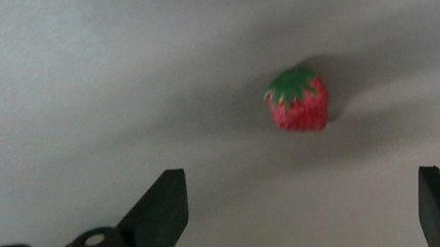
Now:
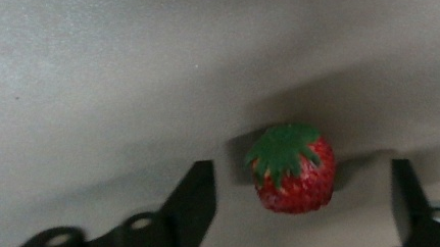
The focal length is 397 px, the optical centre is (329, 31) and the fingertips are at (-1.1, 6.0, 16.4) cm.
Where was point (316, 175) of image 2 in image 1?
[315, 101]
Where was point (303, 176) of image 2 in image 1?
[306, 106]
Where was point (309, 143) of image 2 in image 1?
[310, 80]
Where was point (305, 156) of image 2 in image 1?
[307, 93]
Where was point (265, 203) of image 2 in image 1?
[278, 122]
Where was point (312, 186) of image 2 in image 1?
[312, 109]
